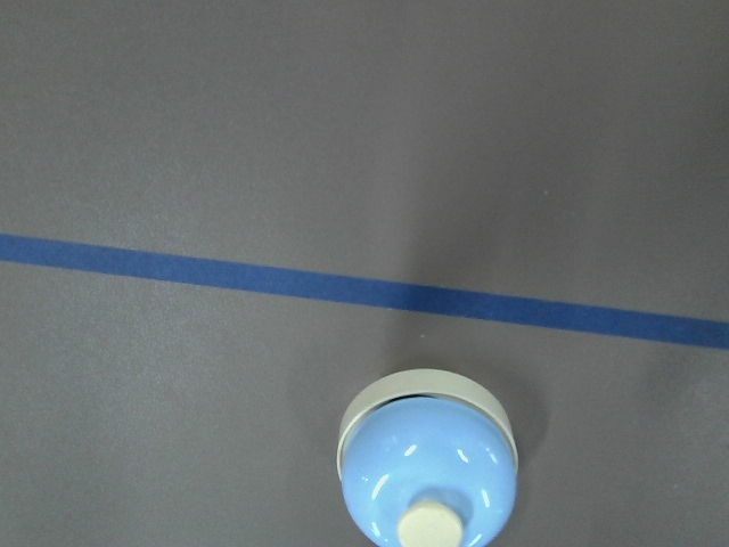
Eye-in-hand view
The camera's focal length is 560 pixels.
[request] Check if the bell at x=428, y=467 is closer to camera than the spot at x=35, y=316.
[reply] Yep
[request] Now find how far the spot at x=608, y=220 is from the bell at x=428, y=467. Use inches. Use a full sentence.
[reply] The direct distance between the bell at x=428, y=467 and the spot at x=608, y=220 works out to 3.5 inches.
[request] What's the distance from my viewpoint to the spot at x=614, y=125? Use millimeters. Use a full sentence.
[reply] The estimated depth of the spot at x=614, y=125 from the camera is 154 millimeters.
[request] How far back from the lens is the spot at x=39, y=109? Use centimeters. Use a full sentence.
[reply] The range from the camera to the spot at x=39, y=109 is 16.1 centimeters.
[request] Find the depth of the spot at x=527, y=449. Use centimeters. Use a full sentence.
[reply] From the lens, the spot at x=527, y=449 is about 19.2 centimeters away.
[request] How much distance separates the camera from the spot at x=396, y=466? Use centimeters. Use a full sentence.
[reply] The spot at x=396, y=466 appears at a camera distance of 15.9 centimeters.
